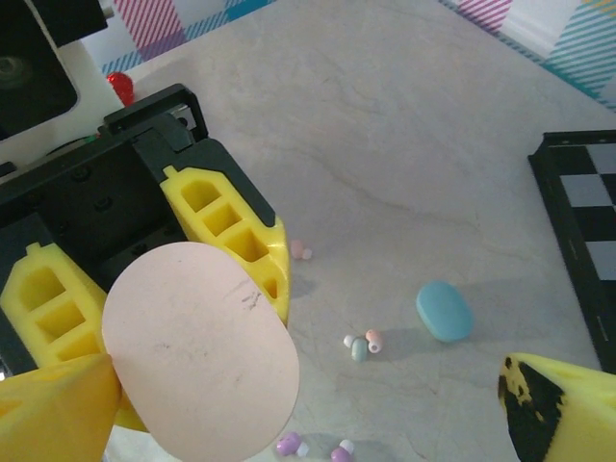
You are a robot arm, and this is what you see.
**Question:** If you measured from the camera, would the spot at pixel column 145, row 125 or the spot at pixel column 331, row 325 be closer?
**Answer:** spot at pixel column 145, row 125

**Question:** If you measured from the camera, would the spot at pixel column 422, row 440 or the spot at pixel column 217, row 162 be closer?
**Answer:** spot at pixel column 217, row 162

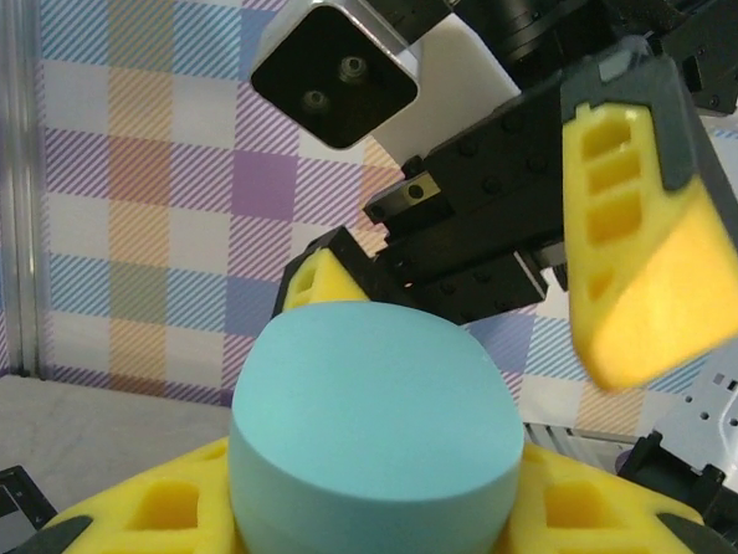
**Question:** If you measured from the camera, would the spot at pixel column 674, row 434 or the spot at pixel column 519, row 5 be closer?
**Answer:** spot at pixel column 519, row 5

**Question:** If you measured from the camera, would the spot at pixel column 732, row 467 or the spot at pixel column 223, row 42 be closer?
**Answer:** spot at pixel column 732, row 467

